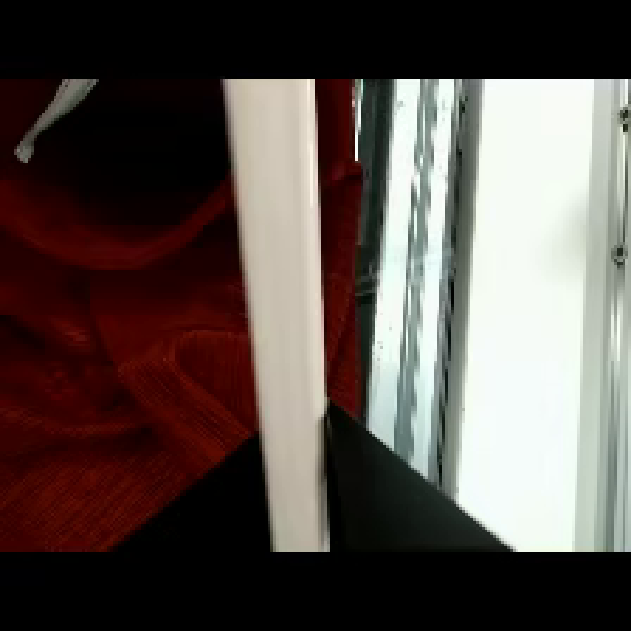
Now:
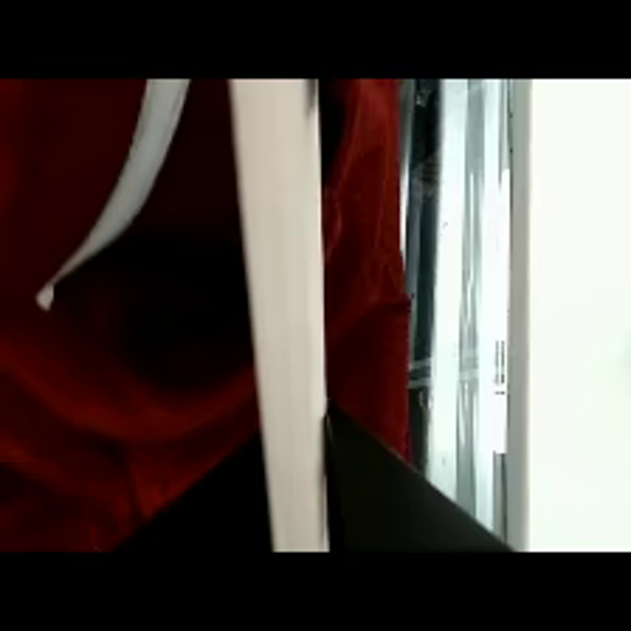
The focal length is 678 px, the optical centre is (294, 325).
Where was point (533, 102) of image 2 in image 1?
out of view
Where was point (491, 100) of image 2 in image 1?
out of view
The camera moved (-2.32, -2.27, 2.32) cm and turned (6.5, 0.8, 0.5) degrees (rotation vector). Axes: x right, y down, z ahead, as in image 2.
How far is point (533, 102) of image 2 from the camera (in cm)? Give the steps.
Same point in image 1: out of view, so can't triangulate
Estimated depth ≈ 32.2 cm
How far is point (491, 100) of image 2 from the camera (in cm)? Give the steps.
Same point in image 1: out of view, so can't triangulate
Estimated depth ≈ 31.9 cm
